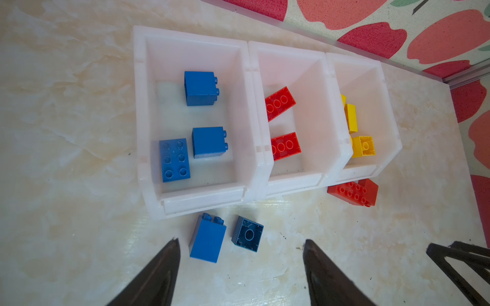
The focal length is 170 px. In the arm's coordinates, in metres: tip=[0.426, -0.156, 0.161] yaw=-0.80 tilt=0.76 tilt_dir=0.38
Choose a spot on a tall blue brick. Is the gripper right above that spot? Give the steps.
Tall blue brick: pixel (208, 242)
Where the gripper would land: (208, 217)
Offset right in the image ≈ 0.000 m
Offset up in the image ≈ -0.025 m
Image right, in the arm's axes = (cos(yaw), sin(yaw)) = (cos(-0.80), sin(-0.80)) = (0.697, -0.717)
Image up, in the arm's axes = (-sin(yaw), cos(yaw)) = (0.717, 0.697)
Move = offset right × image right + offset up × image up = 0.000 × (0.697, -0.717) + (-0.025) × (0.717, 0.697) = (-0.018, -0.017) m
Target = tip + move = (0.426, -0.156) + (-0.018, -0.017) = (0.408, -0.173) m
Length of the move = √((-0.018)² + (-0.017)²) = 0.025 m
Lined up (within 0.02 m)? 0.025 ≥ 0.02, so no
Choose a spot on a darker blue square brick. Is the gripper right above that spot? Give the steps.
Darker blue square brick: pixel (248, 234)
Where the gripper would land: (208, 217)
Offset right in the image ≈ 0.055 m
Offset up in the image ≈ -0.024 m
Image right, in the arm's axes = (cos(yaw), sin(yaw)) = (cos(-0.80), sin(-0.80)) = (0.697, -0.717)
Image up, in the arm's axes = (-sin(yaw), cos(yaw)) = (0.717, 0.697)
Move = offset right × image right + offset up × image up = 0.055 × (0.697, -0.717) + (-0.024) × (0.717, 0.697) = (0.021, -0.056) m
Target = tip + move = (0.426, -0.156) + (0.021, -0.056) = (0.447, -0.212) m
Length of the move = √(0.021² + (-0.056)²) = 0.060 m
Lined up (within 0.02 m)? 0.060 ≥ 0.02, so no
